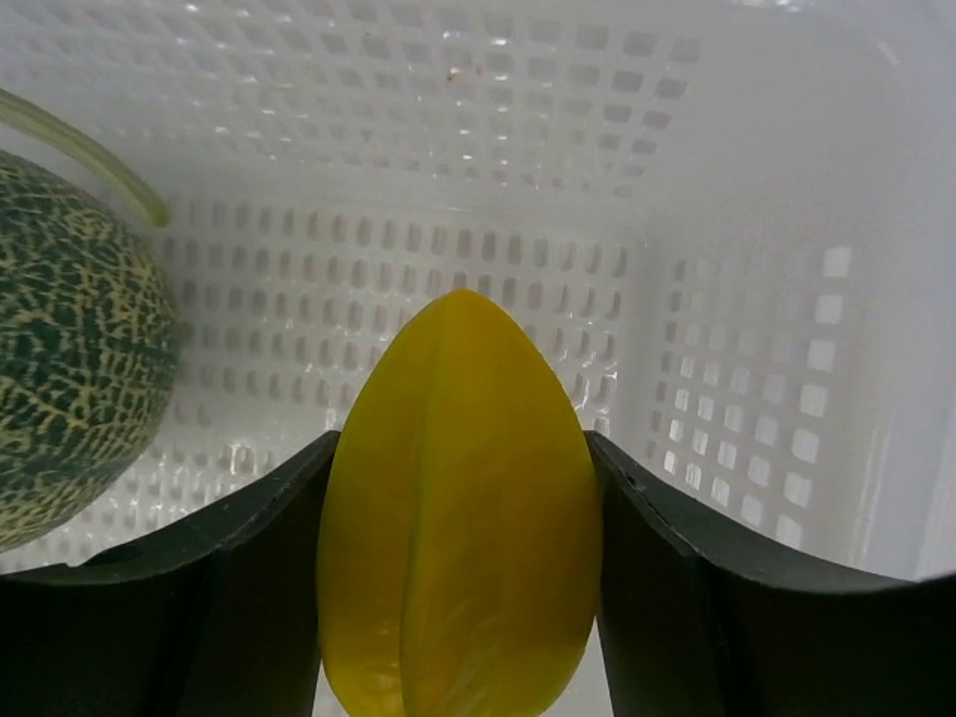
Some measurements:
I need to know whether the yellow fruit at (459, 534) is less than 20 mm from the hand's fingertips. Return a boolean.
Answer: False
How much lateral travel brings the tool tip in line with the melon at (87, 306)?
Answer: Left by 9.7 cm
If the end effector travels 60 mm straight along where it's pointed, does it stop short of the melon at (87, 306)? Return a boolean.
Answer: False
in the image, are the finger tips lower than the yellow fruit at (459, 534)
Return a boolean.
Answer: False
